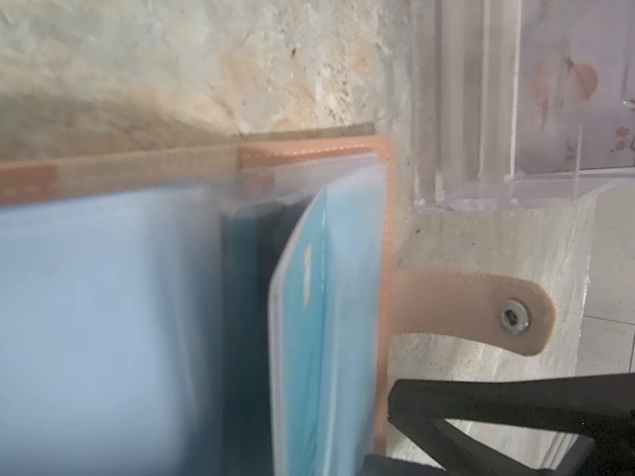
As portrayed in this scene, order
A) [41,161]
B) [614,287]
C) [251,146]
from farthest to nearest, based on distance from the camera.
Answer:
[614,287], [251,146], [41,161]

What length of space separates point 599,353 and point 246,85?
0.679 metres

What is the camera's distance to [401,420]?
0.154m

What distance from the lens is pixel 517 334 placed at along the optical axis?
0.454ft

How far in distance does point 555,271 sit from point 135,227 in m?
0.351

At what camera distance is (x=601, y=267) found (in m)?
0.597

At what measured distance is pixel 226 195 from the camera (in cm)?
8.6

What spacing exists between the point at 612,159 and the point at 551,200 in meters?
0.023

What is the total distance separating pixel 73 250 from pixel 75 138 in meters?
0.015

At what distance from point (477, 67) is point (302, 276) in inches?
4.35

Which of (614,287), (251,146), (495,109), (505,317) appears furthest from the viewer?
(614,287)

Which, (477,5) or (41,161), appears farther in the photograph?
(477,5)

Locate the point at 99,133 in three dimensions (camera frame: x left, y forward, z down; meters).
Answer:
(0.033, 0.066, -0.014)

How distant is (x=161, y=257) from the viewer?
0.075 metres

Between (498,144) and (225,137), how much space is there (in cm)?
13.9

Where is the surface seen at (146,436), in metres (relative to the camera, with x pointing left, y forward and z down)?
(0.029, 0.075, 0.032)

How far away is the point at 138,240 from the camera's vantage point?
0.071 metres

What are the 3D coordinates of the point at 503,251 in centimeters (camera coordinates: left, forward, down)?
(-9.1, 23.3, 0.7)

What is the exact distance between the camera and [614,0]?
0.526 ft

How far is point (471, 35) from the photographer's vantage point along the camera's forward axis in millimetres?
162

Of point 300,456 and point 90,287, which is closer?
point 90,287

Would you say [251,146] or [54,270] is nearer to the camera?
[54,270]

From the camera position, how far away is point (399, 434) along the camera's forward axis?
0.165m
